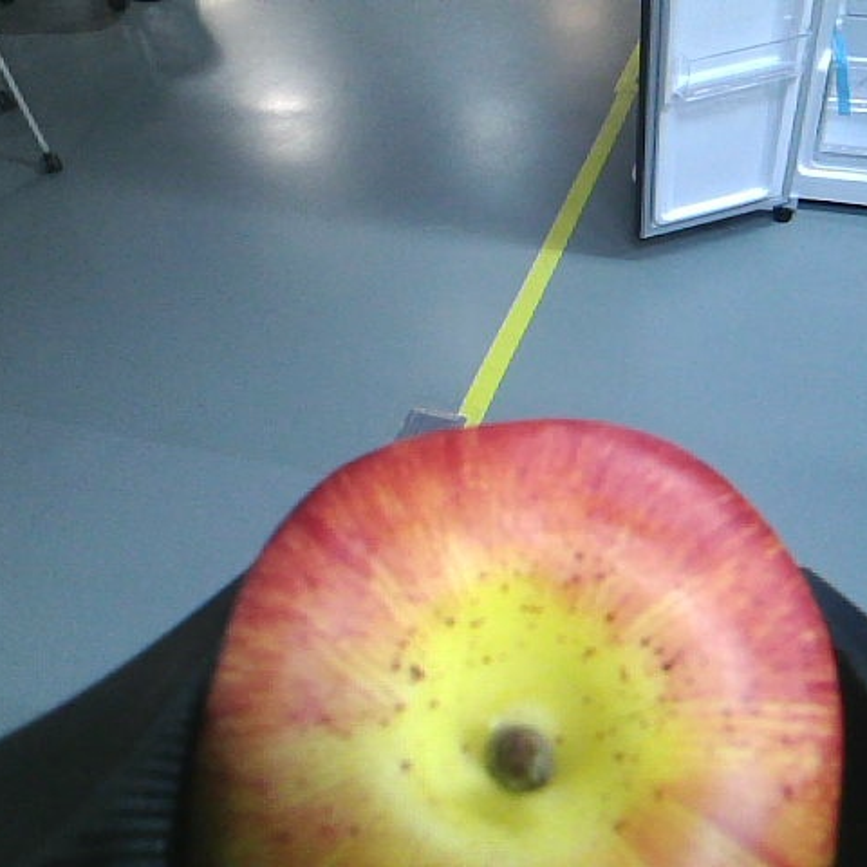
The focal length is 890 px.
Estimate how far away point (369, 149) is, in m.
2.56
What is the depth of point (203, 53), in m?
3.11
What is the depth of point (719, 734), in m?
0.09
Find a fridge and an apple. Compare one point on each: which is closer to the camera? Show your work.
Fridge: pixel (777, 103), depth: about 193.5 cm
Apple: pixel (524, 642), depth: about 8.8 cm
Comparison: 8.8 < 193.5
Closer: apple
